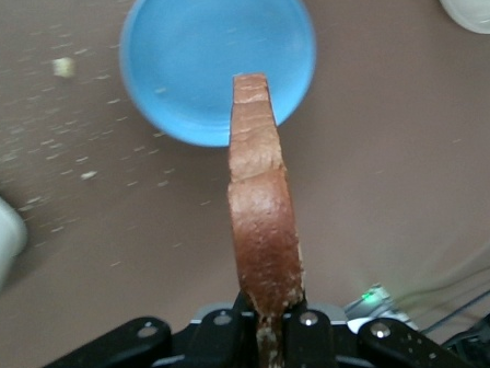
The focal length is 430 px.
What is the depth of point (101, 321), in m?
0.54
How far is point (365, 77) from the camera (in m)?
0.53
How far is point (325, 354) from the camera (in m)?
0.09
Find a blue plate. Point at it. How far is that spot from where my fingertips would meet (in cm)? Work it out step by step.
Where the fingertips would meet: at (275, 285), depth ≈ 16.4 cm
Blue plate: at (217, 19), depth ≈ 44.4 cm
Ahead = object depth - fingertip depth = 44.4 - 16.4 = 28.0 cm
Right of the fingertips ≈ -7.9 cm
Down from the fingertips ≈ -17.3 cm
Total distance = sqrt(ahead^2 + right^2 + down^2) = sqrt(28.0^2 + (-7.9)^2 + (-17.3)^2) = 33.8 cm
